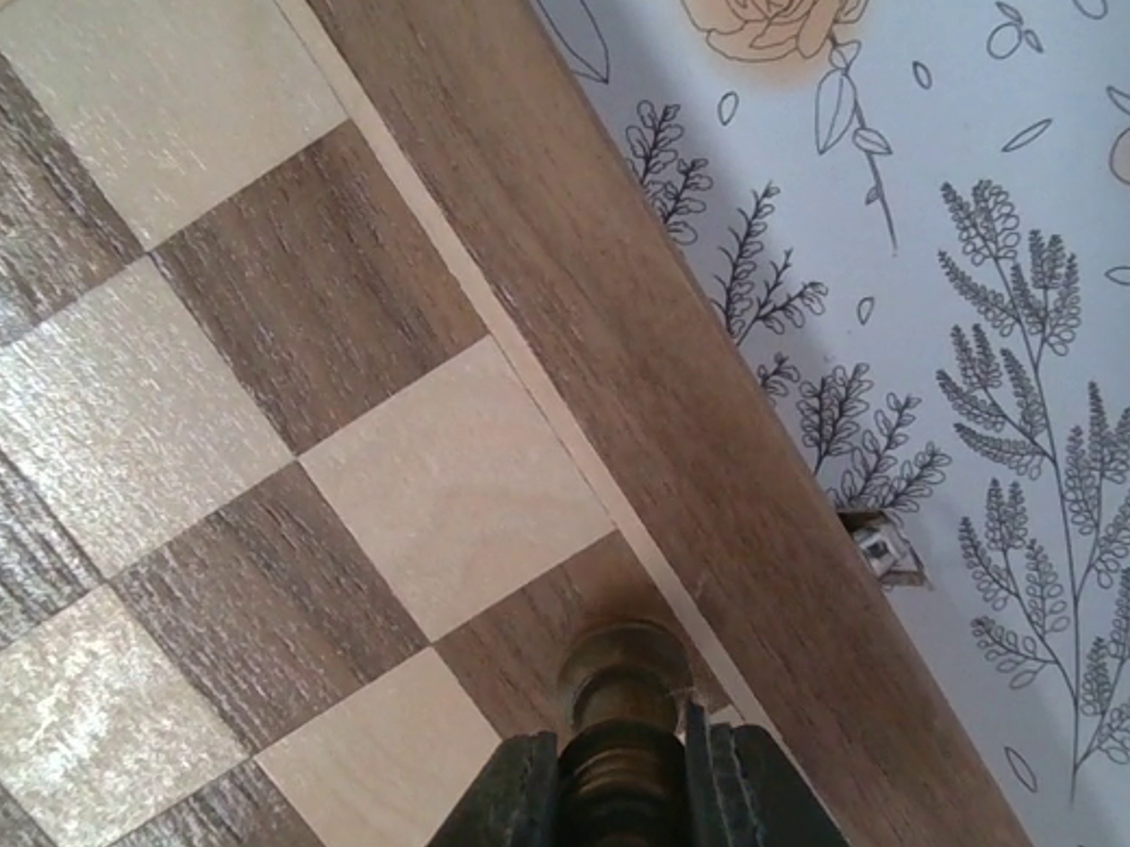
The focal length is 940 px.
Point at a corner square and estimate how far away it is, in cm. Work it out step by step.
Location: (81, 715)
Opposite edges: (20, 642), (157, 814)
Size in the image = √((157 - 20)² + (814 - 642)²) = 220 px
Real size ≈ 3.0 cm
Distance = focal length × real size / size in the image = 940 × 3.0 / 220 = 12.8 cm
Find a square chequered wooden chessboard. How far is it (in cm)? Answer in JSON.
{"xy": [157, 541], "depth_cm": 12.1}
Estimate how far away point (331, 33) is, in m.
0.11
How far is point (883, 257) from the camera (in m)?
0.14
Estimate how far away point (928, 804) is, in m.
0.14
